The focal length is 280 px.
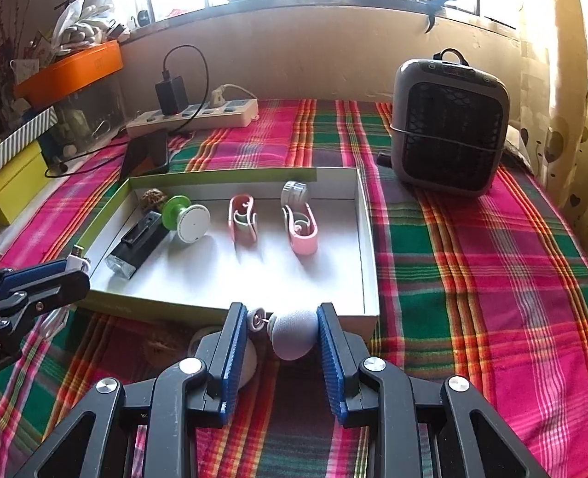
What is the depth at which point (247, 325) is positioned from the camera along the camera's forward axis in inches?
4.49

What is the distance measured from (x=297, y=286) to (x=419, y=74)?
208 millimetres

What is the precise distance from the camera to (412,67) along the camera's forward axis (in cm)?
20.4

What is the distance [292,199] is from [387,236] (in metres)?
0.086

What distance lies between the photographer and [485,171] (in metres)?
0.224

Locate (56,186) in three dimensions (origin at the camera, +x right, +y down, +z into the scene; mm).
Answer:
(-415, -93, 362)

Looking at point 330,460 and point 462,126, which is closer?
point 330,460

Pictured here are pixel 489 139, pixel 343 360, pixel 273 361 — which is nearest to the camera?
pixel 343 360

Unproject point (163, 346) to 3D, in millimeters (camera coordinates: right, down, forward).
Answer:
(-77, 64, 146)

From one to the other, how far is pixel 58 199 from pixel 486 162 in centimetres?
56.3

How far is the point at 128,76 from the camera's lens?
0.509 meters

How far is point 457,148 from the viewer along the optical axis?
0.225 meters

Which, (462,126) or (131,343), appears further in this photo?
(462,126)

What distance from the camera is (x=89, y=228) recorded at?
210mm

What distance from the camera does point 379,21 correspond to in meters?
0.399

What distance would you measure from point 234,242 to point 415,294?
14.8 centimetres

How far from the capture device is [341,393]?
7.1 cm

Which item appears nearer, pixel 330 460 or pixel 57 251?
pixel 330 460

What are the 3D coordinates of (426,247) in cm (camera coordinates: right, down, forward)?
(11.1, 0.7, 21.9)

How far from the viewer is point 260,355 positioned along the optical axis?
0.538 ft

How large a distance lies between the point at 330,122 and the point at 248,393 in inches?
15.35

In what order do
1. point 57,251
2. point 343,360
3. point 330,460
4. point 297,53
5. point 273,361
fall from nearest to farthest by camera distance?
1. point 343,360
2. point 330,460
3. point 273,361
4. point 57,251
5. point 297,53

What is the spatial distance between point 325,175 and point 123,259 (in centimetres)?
18.9
